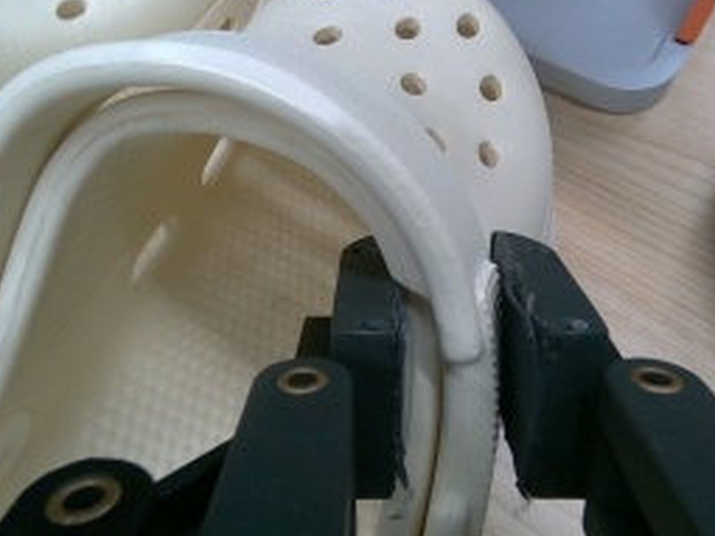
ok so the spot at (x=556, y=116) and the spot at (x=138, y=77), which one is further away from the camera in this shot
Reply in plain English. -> Of the spot at (x=556, y=116) and the spot at (x=138, y=77), the one with the larger depth is the spot at (x=556, y=116).
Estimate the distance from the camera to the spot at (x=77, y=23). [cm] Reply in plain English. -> The z-distance from the camera to the spot at (x=77, y=23) is 17.1 centimeters.
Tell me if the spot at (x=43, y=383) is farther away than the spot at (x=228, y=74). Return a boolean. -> True
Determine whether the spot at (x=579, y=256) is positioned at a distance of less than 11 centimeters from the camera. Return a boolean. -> False
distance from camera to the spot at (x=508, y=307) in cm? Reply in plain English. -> Seen from the camera, the spot at (x=508, y=307) lies at a depth of 8.7 centimeters.
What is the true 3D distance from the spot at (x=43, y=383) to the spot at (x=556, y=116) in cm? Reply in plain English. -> The spot at (x=43, y=383) and the spot at (x=556, y=116) sit about 18.1 centimeters from each other.
